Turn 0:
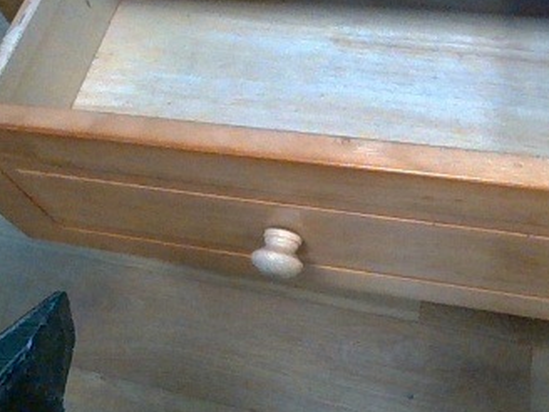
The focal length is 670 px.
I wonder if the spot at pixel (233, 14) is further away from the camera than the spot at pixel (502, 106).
Yes
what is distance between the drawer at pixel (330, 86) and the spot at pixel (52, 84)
0.168 meters
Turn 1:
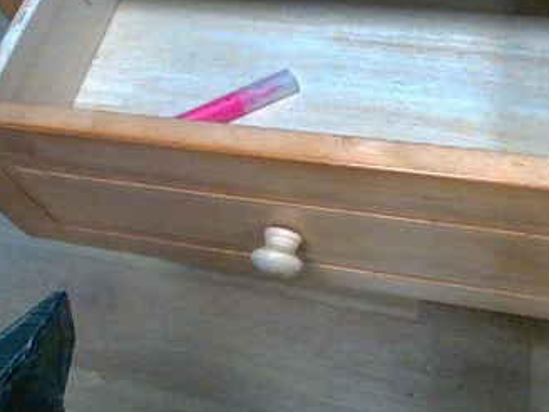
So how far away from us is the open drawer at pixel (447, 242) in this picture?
0.287 meters
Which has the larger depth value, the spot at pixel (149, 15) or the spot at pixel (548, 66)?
The spot at pixel (149, 15)
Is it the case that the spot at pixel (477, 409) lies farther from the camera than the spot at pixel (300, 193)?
Yes
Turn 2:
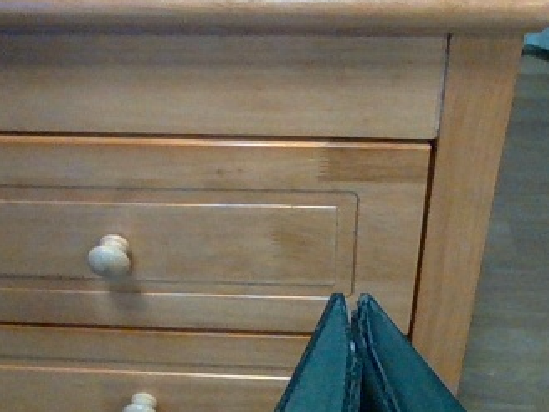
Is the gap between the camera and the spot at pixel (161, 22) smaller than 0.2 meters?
No
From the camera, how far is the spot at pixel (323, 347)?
0.086 meters
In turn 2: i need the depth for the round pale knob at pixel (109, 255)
0.393 meters
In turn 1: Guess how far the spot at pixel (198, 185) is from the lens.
0.294 meters
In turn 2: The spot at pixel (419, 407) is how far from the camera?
0.075 meters
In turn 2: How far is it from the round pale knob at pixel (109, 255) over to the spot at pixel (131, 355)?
0.108 meters
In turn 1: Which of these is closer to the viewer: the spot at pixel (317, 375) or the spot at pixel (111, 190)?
The spot at pixel (111, 190)
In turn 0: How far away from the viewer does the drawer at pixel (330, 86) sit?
0.395 meters
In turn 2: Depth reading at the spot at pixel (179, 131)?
0.366 meters
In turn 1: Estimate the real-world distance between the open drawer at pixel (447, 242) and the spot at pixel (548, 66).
0.156 meters
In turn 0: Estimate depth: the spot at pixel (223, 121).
0.396 meters
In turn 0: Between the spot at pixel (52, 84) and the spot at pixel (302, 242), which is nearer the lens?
The spot at pixel (302, 242)
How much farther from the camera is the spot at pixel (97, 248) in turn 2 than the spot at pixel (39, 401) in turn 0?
0.304 meters
